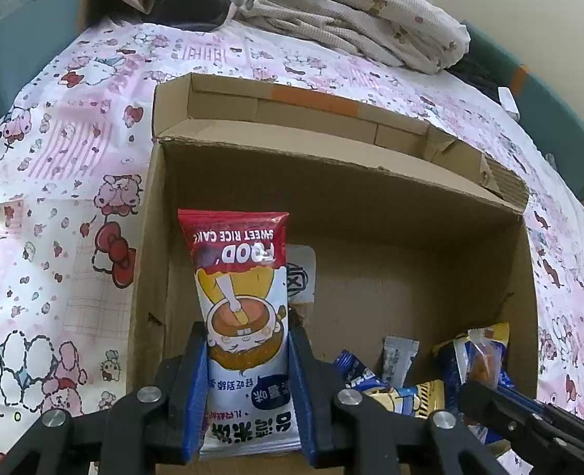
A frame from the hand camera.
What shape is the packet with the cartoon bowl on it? Tall and rectangular
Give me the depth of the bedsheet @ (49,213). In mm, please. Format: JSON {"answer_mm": 233}
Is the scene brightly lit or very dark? Brightly lit
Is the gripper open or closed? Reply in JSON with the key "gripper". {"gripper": "closed"}
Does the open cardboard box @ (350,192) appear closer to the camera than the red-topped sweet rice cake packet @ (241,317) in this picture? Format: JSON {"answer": false}
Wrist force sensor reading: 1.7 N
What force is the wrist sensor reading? 1.7 N
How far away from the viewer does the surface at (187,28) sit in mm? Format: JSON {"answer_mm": 600}
